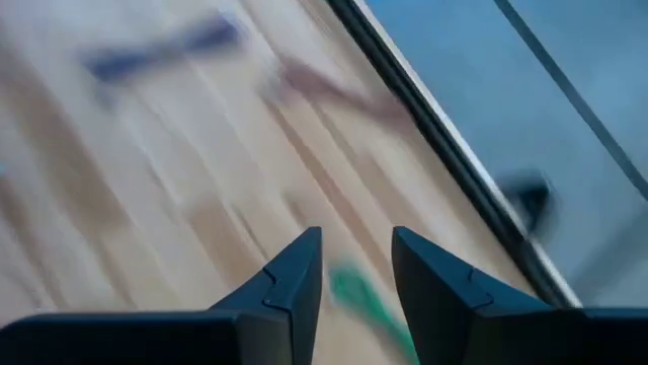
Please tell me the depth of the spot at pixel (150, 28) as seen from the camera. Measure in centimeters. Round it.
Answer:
36
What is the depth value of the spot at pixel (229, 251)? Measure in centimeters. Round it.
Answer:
33
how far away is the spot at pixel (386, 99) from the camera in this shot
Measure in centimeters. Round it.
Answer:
39
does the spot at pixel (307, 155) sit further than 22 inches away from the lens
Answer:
Nope.
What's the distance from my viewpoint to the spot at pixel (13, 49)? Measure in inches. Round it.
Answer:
13
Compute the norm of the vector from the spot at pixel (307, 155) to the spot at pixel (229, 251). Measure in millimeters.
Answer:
130
